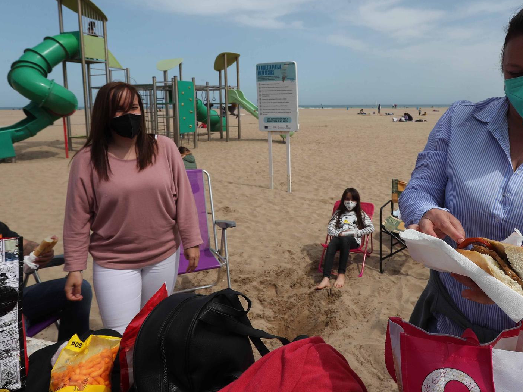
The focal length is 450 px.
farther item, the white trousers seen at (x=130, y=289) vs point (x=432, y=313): the white trousers seen at (x=130, y=289)
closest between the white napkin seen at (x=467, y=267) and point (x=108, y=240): the white napkin seen at (x=467, y=267)
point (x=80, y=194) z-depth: 1.56m
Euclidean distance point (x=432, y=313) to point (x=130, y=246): 1.08m
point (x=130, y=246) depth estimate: 1.62m
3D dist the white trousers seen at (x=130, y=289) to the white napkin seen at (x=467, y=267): 1.28m
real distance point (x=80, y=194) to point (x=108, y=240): 0.19m
